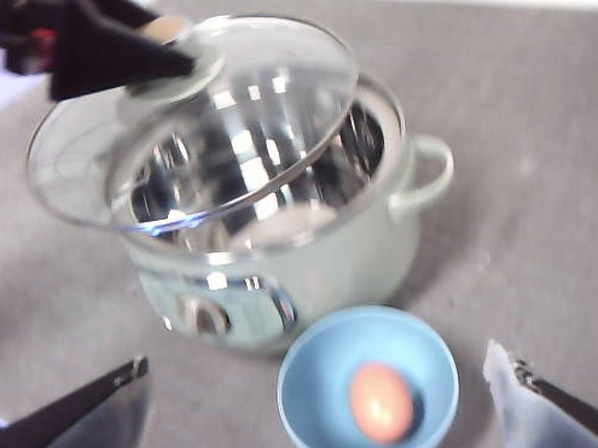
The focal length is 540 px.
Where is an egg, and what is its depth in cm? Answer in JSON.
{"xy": [379, 402], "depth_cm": 36.8}
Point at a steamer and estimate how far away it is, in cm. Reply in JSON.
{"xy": [292, 255], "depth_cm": 35.4}
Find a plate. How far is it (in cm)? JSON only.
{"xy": [315, 395], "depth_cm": 39.6}
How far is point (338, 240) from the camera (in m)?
0.362
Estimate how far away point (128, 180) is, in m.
0.431
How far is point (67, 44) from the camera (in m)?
0.333
